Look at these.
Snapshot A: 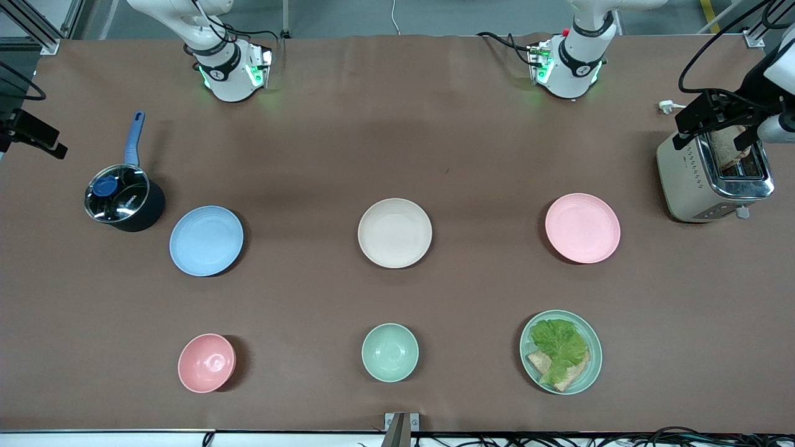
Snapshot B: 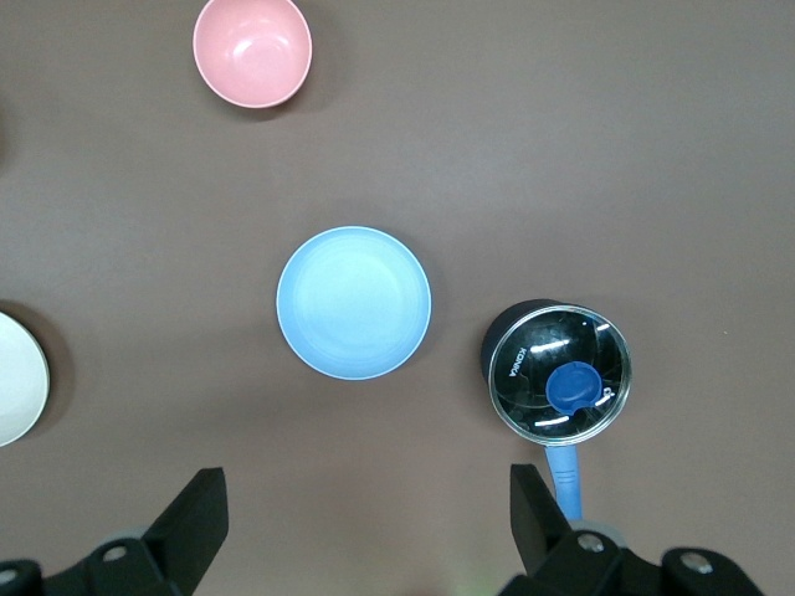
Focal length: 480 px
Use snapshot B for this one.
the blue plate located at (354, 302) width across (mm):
202
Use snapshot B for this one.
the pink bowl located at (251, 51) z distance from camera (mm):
589
